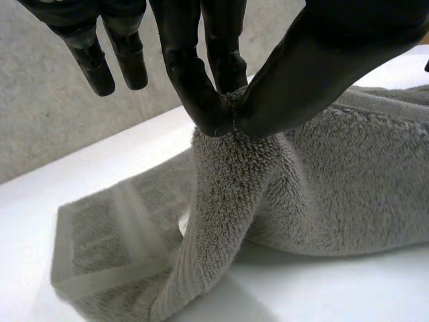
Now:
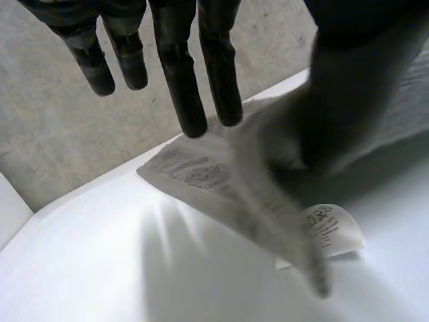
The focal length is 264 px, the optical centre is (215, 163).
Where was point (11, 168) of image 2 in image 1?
out of view
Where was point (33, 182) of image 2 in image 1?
out of view
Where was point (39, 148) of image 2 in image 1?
out of view
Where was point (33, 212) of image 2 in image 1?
out of view
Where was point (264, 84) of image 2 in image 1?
[167, 106]
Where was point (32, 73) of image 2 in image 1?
out of view
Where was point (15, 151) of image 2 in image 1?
out of view
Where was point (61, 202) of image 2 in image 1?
out of view
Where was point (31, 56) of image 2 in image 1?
out of view
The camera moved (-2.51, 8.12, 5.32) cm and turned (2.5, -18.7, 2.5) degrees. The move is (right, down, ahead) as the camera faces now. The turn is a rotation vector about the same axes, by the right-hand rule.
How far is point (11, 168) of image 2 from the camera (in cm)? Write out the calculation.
In image 1: out of view, so can't triangulate
Depth ≈ 56.6 cm
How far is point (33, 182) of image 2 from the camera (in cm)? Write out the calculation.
In image 1: out of view, so can't triangulate
Depth ≈ 58.4 cm
